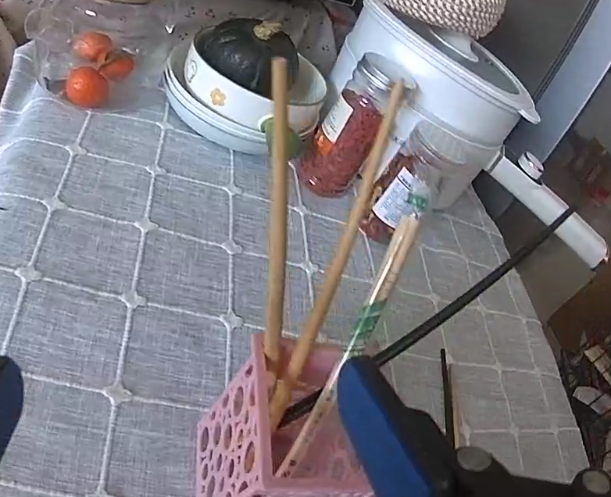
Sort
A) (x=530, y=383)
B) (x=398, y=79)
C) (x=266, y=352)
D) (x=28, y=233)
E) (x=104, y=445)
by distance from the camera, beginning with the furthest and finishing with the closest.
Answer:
1. (x=530, y=383)
2. (x=398, y=79)
3. (x=28, y=233)
4. (x=104, y=445)
5. (x=266, y=352)

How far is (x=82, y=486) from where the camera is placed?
218 mm

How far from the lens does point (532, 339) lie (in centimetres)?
51.9

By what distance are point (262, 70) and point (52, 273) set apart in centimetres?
27.5

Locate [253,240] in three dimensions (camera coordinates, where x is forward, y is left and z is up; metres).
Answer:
(0.408, 0.044, 0.007)

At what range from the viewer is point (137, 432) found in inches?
10.13

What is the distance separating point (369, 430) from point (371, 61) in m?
0.383

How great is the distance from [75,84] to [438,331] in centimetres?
42.1

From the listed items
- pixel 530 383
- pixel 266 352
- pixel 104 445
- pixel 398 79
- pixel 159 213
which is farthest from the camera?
pixel 530 383

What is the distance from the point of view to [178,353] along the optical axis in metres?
0.305

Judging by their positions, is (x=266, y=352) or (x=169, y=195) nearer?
(x=266, y=352)

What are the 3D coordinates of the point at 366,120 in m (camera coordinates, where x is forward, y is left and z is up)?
(0.440, -0.061, 0.118)

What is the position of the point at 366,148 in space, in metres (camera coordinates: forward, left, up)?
(0.465, -0.062, 0.096)

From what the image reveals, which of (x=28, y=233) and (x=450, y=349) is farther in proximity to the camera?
(x=450, y=349)

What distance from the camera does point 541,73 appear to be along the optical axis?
63.3cm

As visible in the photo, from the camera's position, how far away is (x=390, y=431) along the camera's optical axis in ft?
0.306

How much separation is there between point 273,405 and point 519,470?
297mm

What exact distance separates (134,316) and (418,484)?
26.4 cm

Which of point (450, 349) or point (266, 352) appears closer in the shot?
point (266, 352)

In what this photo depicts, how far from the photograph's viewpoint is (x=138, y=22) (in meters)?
0.404

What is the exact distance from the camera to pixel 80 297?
0.292 metres

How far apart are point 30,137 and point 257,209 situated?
0.708 feet

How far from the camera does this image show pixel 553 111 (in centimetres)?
63.4
